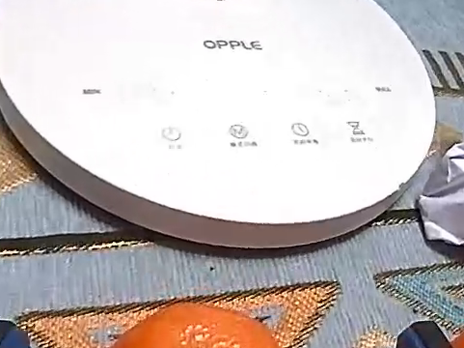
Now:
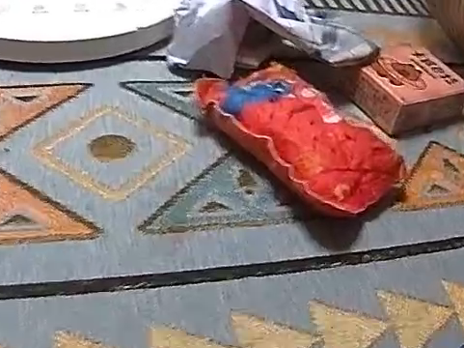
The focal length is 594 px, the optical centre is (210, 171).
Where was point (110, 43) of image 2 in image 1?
[358, 215]
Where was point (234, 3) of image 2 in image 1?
out of view
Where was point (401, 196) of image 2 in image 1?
out of view
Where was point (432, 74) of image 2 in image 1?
out of view
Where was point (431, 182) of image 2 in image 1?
out of view
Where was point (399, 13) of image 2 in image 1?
out of view
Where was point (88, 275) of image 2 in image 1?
out of view
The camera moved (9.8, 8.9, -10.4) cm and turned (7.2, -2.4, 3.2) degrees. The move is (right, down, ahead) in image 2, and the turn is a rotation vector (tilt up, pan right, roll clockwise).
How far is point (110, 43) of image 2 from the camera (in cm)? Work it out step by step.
Same point in image 1: (358, 215)
Lens distortion: small
Without the rotation = (358, 215) rotated by (-7.2, 2.4, -3.2) degrees = (392, 283)
Shift in x = 392 - 110 = 282 px
Pixels from centre = 392 - 210 = 182 px
Depth = (focal length × move right - pixels from centre × move ahead) / shift = (594 × 9.8 - 182 × (-10.4)) / 282 = (5821.2 - (-1892.8)) / 282 = 7714 / 282 = 27.4 cm
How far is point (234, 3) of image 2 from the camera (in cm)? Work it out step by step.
Same point in image 1: out of view, so can't triangulate
Depth ≈ 24.9 cm
